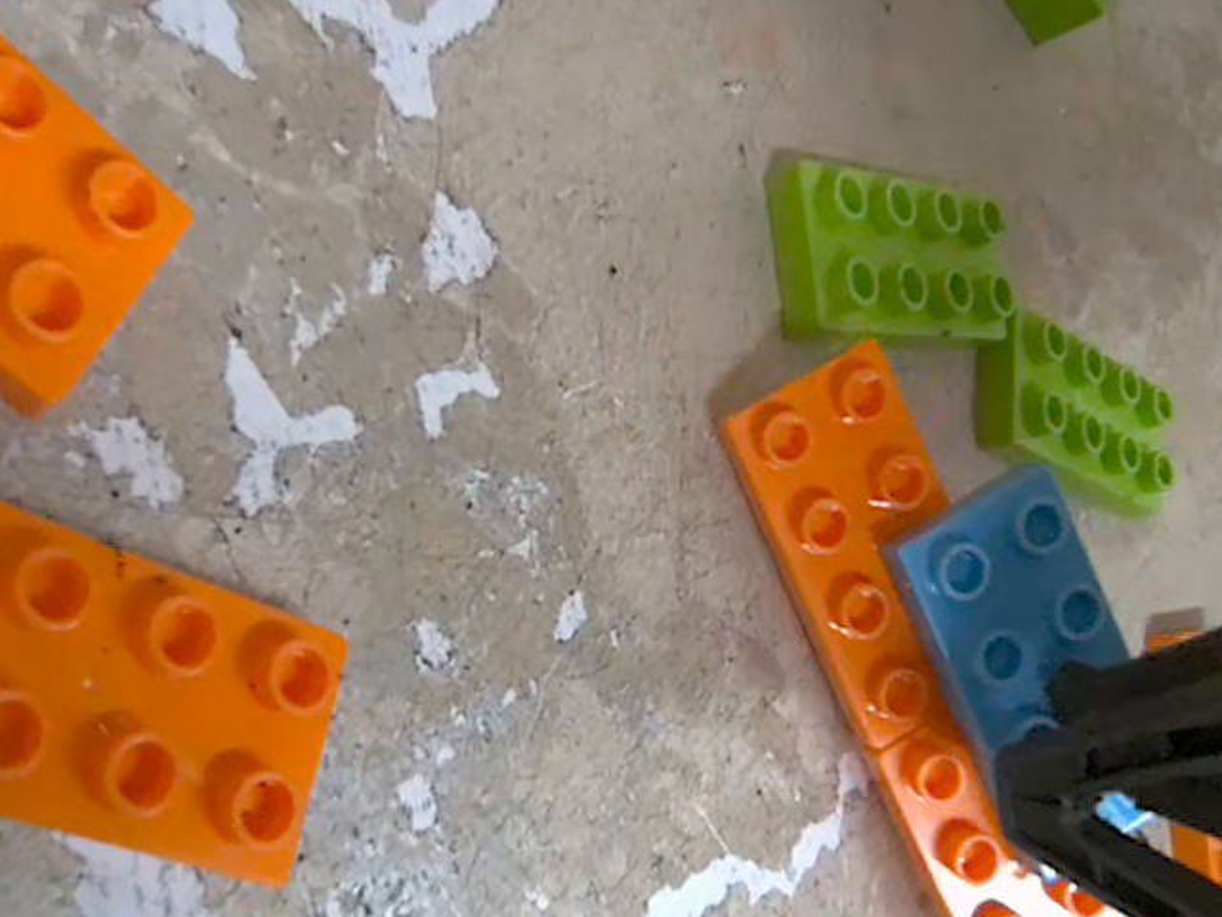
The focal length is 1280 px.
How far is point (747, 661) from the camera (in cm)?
23.6
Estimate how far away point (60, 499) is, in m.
0.161
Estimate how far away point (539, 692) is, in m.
0.205
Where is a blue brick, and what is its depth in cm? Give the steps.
Pixel: (999, 572)
Endpoints: (965, 501), (1047, 692)
Apparent size = √((1047 - 965)² + (692 - 501)²) = 208 px
True size ≈ 3.5 cm
Depth = focal length · true size / apparent size = 1280 · 3.5 / 208 = 21.5 cm
